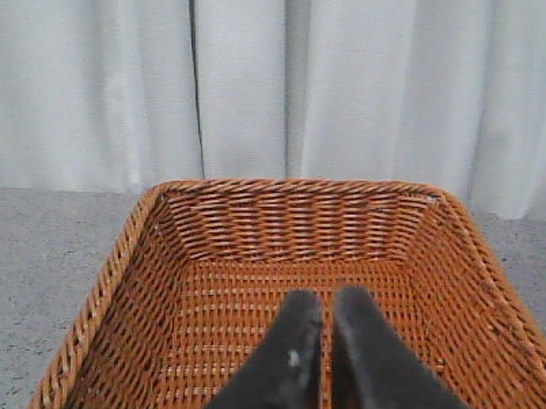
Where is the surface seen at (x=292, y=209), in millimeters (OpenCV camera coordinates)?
(16, 4, 530)

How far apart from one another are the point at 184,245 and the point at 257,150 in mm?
154

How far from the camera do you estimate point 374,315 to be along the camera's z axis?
9.9cm

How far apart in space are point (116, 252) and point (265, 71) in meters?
0.248

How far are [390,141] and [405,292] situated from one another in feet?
0.628

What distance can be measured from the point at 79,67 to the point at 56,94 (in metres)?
0.037

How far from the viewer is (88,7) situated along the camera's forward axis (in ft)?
1.988

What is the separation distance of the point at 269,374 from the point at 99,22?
58.4 cm

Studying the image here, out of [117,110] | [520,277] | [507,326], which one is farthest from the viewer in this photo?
[117,110]

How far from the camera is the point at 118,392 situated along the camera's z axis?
1.168 feet

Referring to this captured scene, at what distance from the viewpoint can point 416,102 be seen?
0.613m

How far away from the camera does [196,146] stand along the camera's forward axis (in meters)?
0.646

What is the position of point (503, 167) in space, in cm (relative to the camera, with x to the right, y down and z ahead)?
(22.8, -3.6, 64.9)

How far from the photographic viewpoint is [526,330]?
354 millimetres

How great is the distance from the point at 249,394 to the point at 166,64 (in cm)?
55.5

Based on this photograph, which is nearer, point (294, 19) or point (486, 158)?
point (294, 19)

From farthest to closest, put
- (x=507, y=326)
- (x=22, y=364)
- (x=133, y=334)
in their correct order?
(x=22, y=364) → (x=133, y=334) → (x=507, y=326)

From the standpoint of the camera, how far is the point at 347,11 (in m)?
0.579

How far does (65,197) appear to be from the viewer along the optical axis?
66.6 cm

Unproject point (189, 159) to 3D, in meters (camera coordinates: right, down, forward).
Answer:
(-0.080, -0.043, 0.649)

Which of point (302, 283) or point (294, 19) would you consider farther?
point (294, 19)

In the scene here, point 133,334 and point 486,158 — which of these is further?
point 486,158

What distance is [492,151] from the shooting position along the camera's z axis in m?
0.646
